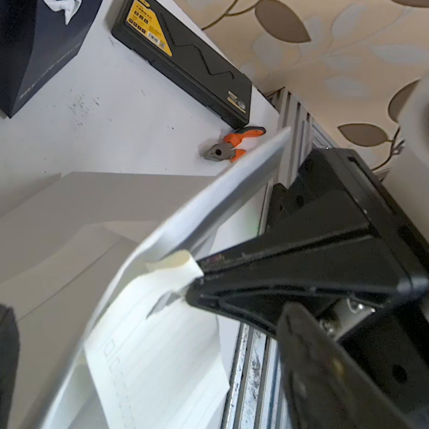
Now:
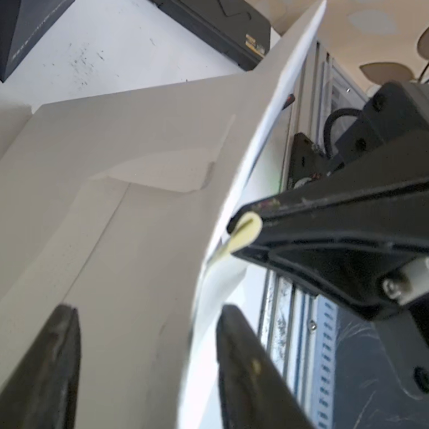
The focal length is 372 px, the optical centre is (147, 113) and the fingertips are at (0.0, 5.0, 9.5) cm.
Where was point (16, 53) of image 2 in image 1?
[23, 94]
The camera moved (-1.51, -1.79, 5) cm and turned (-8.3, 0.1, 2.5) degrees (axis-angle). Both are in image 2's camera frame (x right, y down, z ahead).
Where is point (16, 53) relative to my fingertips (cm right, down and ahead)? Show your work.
In image 1: (23, 94)
Lens distortion: small
With the camera's turn undone = (23, 94) rotated by (8.3, -0.1, -2.5) degrees = (18, 45)
Parallax in y = 45 - 53 = -8 px, too small to triangulate
Estimated depth ~ 29.5 cm
Right of the camera ~ -10.4 cm
Down from the camera ~ -4.5 cm
Offset = (right, down, depth) - fingertips = (-10.4, -4.5, 29.5) - (0.0, 5.0, 9.5) = (-10.4, -9.5, 20.0) cm
If I closed now, would that point be between the fingertips? no
